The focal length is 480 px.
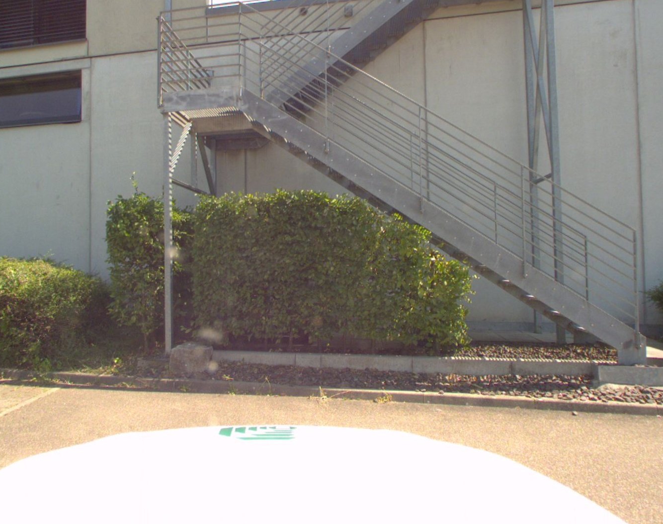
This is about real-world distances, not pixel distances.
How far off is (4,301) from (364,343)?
4614mm

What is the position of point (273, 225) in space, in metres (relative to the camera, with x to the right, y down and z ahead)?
(-0.72, -0.42, 5.59)

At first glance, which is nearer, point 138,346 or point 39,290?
point 39,290

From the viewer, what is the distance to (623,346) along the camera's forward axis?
216 inches

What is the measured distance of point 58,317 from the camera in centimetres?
567

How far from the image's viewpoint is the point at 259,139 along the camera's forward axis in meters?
7.84

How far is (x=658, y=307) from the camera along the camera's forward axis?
7597 millimetres

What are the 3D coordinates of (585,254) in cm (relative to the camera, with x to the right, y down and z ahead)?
(307, -11, 663)

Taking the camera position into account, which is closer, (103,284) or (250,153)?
(103,284)

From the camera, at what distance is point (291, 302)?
578 centimetres

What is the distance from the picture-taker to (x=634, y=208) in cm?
771

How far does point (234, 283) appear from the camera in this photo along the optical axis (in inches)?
224

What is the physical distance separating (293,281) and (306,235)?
0.54 m

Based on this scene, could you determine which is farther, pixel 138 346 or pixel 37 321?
pixel 138 346

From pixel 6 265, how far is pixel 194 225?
256 centimetres

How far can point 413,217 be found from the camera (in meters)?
5.58

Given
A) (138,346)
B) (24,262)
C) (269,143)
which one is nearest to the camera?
(138,346)

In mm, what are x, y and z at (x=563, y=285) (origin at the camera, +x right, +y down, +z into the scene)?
(2850, 274, 6737)

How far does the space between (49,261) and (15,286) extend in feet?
3.44

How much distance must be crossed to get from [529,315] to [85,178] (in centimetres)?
765

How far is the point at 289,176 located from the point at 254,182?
61 centimetres

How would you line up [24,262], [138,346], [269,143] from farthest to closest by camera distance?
[269,143] > [24,262] > [138,346]

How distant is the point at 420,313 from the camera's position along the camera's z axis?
5.57 meters
